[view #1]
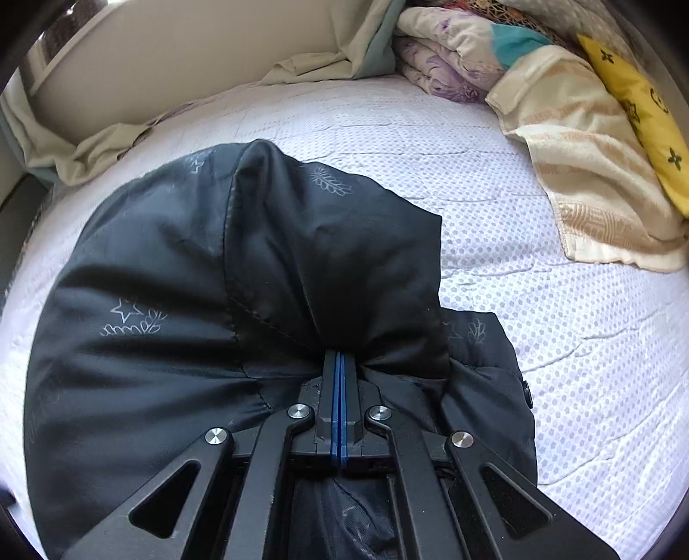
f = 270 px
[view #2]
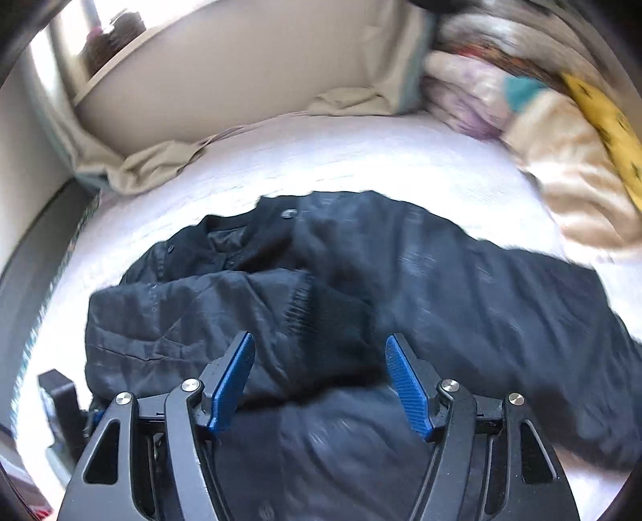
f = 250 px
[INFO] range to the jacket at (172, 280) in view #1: 0.093 m
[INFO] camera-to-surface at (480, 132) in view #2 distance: 0.377 m
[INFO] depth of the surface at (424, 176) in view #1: 0.222 m
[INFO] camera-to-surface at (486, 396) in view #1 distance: 0.094 m
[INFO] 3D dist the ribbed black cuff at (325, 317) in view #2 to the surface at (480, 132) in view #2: 0.507 m
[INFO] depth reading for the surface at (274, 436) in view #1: 0.064 m
